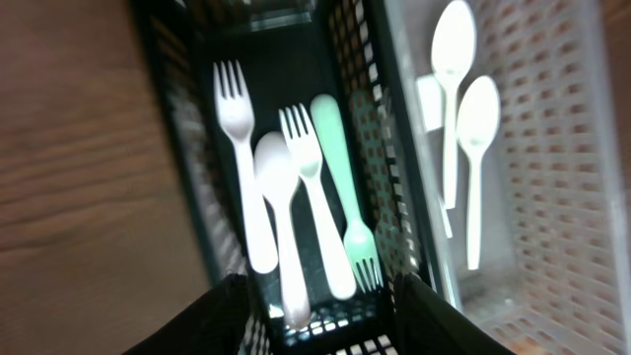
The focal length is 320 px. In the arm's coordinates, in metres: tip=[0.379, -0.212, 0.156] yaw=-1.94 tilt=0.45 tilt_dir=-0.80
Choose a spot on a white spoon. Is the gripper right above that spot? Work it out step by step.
White spoon: pixel (279, 217)
Where the gripper would land: (276, 211)
Gap right in the picture ≈ 0.003 m
Gap up in the picture ≈ -0.005 m
Picture right, in the arm's axes = (cos(yaw), sin(yaw)) = (cos(-1.94), sin(-1.94)) = (-0.361, -0.933)
Picture up, in the arm's axes = (-sin(yaw), cos(yaw)) = (0.933, -0.361)
Move = gap right * picture right + gap up * picture up = 0.003 * (-0.361, -0.933) + (-0.005) * (0.933, -0.361) = (-0.006, -0.001) m
New position = tip + move = (0.379, -0.212) + (-0.006, -0.001) = (0.373, -0.213) m
Length of the move = sqrt((-0.006)^2 + (-0.001)^2) = 0.006 m
Lined up (within 0.02 m)? 0.006 < 0.02, so yes
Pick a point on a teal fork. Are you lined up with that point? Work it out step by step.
Teal fork: pixel (344, 187)
Where the gripper would land: (276, 211)
Gap right in the picture ≈ 0.054 m
Gap up in the picture ≈ 0.019 m
Picture right, in the arm's axes = (cos(yaw), sin(yaw)) = (cos(-1.94), sin(-1.94)) = (-0.361, -0.933)
Picture up, in the arm's axes = (-sin(yaw), cos(yaw)) = (0.933, -0.361)
Move = gap right * picture right + gap up * picture up = 0.054 * (-0.361, -0.933) + 0.019 * (0.933, -0.361) = (-0.002, -0.057) m
New position = tip + move = (0.379, -0.212) + (-0.002, -0.057) = (0.377, -0.269) m
Length of the move = sqrt((-0.002)^2 + (-0.057)^2) = 0.057 m
Lined up (within 0.02 m)? 0.057 >= 0.02, so no
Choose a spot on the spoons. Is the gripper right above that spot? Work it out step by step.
Spoons: pixel (478, 115)
Where the gripper would land: (276, 211)
Gap right in the picture ≈ 0.173 m
Gap up in the picture ≈ 0.080 m
Picture right, in the arm's axes = (cos(yaw), sin(yaw)) = (cos(-1.94), sin(-1.94)) = (-0.361, -0.933)
Picture up, in the arm's axes = (-sin(yaw), cos(yaw)) = (0.933, -0.361)
Move = gap right * picture right + gap up * picture up = 0.173 * (-0.361, -0.933) + 0.080 * (0.933, -0.361) = (0.012, -0.190) m
New position = tip + move = (0.379, -0.212) + (0.012, -0.190) = (0.391, -0.402) m
Length of the move = sqrt(0.012^2 + (-0.190)^2) = 0.190 m
Lined up (within 0.02 m)? 0.190 >= 0.02, so no
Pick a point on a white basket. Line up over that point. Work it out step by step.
White basket: pixel (552, 197)
Where the gripper would land: (276, 211)
Gap right in the picture ≈ 0.211 m
Gap up in the picture ≈ 0.013 m
Picture right, in the arm's axes = (cos(yaw), sin(yaw)) = (cos(-1.94), sin(-1.94)) = (-0.361, -0.933)
Picture up, in the arm's axes = (-sin(yaw), cos(yaw)) = (0.933, -0.361)
Move = gap right * picture right + gap up * picture up = 0.211 * (-0.361, -0.933) + 0.013 * (0.933, -0.361) = (-0.064, -0.202) m
New position = tip + move = (0.379, -0.212) + (-0.064, -0.202) = (0.315, -0.414) m
Length of the move = sqrt((-0.064)^2 + (-0.202)^2) = 0.212 m
Lined up before moving (within 0.02 m)? 0.212 >= 0.02, so no
